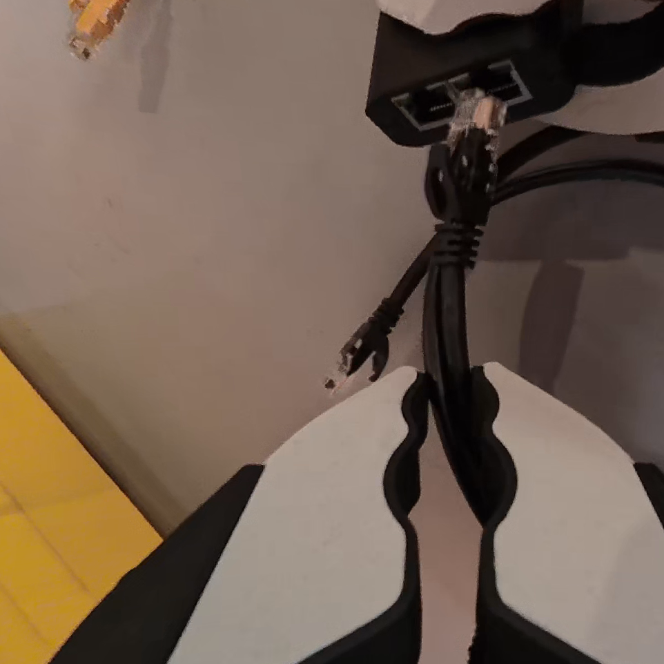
[request] Okay, the grey table at pixel [153, 182] versus the spot at pixel [227, 584]: which one's closer to the camera?
[reply] The closer one is the spot at pixel [227, 584].
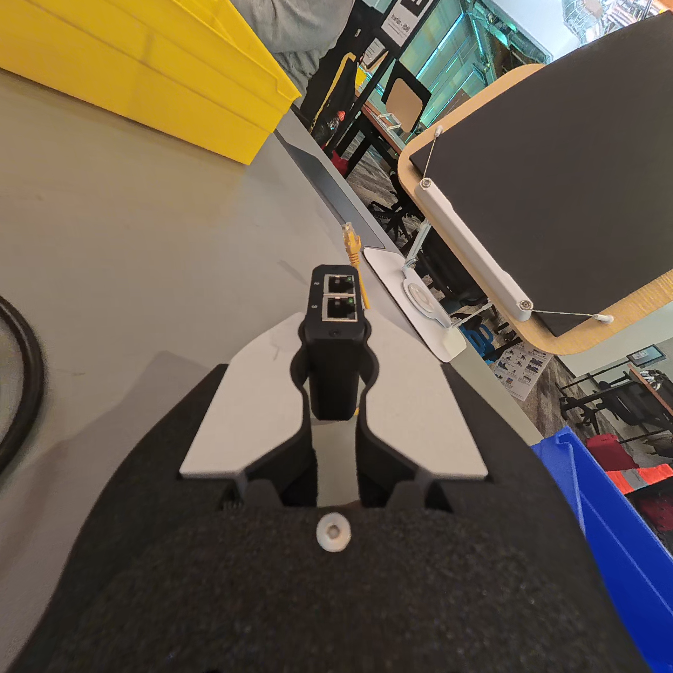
[request] Okay, the black switch at pixel [333, 371] versus the spot at pixel [553, 18]: which one's closer to the camera?
[reply] The closer one is the black switch at pixel [333, 371].
